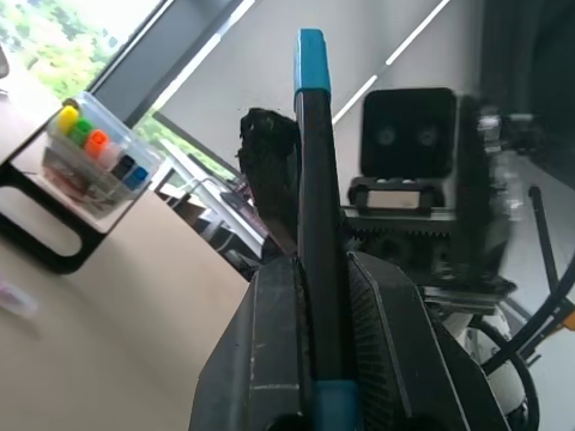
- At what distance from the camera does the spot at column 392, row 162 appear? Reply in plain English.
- Approximately 20.1 centimetres.
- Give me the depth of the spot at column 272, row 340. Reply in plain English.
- Depth: 6.5 centimetres.
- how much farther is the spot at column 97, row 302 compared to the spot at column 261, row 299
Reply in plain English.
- The gap is 23.3 centimetres.
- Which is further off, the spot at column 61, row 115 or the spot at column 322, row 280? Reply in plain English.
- The farther one is the spot at column 61, row 115.
